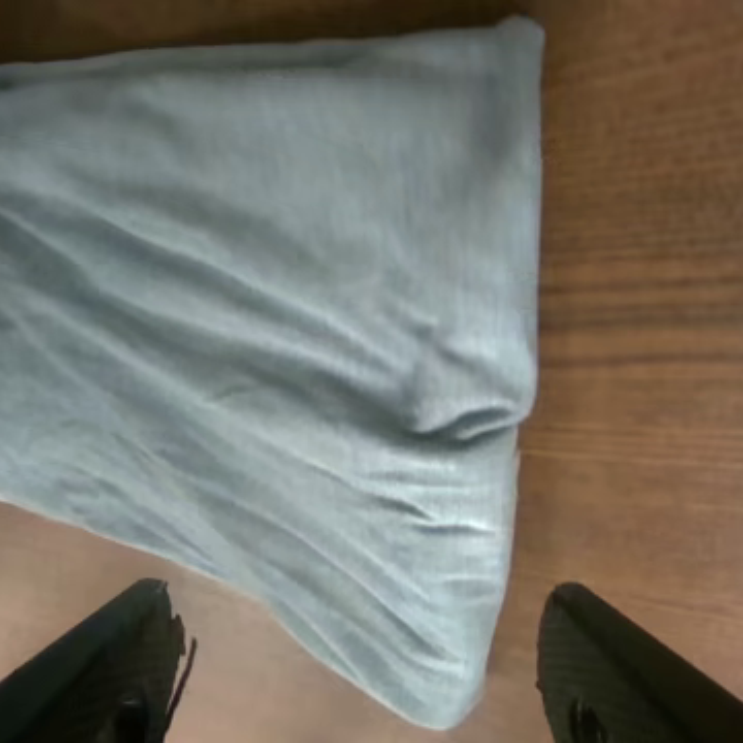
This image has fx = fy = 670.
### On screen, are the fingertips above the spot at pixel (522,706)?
yes

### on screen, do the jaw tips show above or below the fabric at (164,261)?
below

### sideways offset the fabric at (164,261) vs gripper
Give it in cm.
left 6.4

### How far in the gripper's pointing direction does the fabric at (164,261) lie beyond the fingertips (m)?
0.141

